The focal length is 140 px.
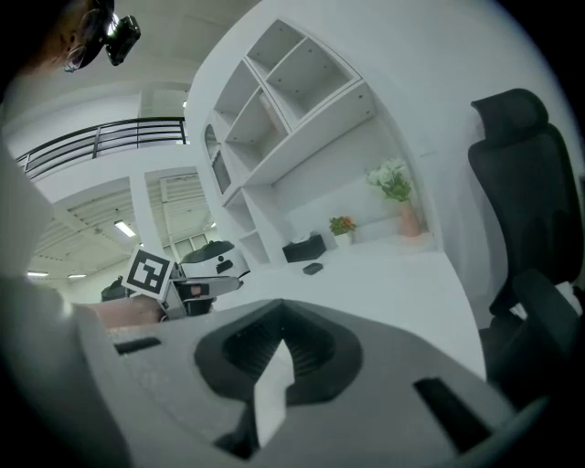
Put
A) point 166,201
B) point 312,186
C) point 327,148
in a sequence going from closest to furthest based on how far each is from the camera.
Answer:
point 327,148 → point 312,186 → point 166,201

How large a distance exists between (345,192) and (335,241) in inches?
10.37

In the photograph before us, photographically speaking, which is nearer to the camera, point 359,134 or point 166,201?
point 359,134

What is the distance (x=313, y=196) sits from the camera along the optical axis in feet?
2.386

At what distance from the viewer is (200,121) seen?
1298mm

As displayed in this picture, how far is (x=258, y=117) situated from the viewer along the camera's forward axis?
61.5 centimetres

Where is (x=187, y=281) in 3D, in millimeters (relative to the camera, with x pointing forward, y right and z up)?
(182, -150, -75)

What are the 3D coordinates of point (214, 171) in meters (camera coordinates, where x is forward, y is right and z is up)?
(0.865, -0.497, 0.439)

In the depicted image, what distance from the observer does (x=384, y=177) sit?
349 millimetres

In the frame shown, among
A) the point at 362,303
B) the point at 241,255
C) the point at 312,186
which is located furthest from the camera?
the point at 241,255

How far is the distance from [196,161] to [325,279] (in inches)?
89.49

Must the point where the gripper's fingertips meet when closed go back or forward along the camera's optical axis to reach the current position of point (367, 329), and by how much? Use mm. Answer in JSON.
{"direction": "back", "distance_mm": 49}

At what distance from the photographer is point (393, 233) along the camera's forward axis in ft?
1.634

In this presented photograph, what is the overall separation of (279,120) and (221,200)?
25.35 inches

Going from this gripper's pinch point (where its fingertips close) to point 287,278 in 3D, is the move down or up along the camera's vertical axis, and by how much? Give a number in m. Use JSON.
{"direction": "down", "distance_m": 0.142}

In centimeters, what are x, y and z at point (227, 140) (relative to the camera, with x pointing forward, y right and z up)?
(69.9, -34.5, 55.8)

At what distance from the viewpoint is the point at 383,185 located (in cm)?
39.2

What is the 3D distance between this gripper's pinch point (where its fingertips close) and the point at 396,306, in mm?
252

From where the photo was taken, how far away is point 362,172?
53.2cm

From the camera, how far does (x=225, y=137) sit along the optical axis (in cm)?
68.5

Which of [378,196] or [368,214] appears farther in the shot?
[368,214]

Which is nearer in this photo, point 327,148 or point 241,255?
point 327,148

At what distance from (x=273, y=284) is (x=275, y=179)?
61.5cm

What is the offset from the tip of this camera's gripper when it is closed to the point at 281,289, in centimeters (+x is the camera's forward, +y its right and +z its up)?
(39.0, -0.7, -15.7)

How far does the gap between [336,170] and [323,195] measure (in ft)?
0.465

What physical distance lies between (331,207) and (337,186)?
0.115 meters

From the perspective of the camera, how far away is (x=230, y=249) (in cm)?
125.8
